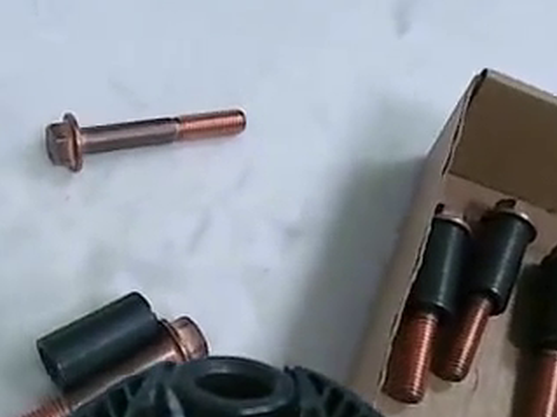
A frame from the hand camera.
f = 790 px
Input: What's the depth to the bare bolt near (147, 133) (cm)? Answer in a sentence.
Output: From the lens, the bare bolt near (147, 133) is about 28.4 centimetres away.
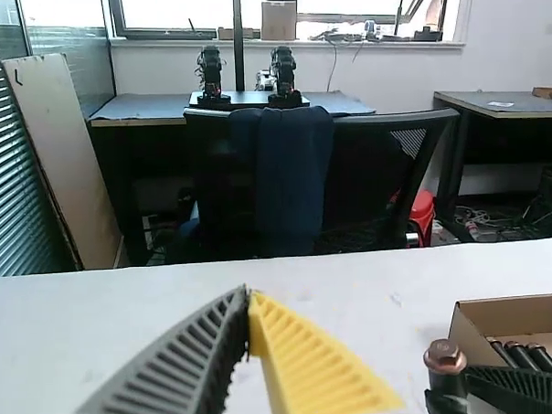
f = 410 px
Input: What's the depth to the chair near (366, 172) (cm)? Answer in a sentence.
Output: From the lens, the chair near (366, 172) is about 74.3 centimetres away.
